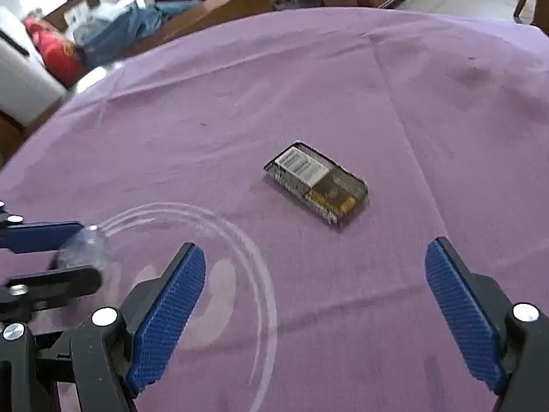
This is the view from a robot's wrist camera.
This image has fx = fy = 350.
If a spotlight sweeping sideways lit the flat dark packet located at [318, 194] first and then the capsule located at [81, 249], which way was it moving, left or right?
left
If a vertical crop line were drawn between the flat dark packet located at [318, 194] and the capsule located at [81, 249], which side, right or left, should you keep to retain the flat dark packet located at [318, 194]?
right
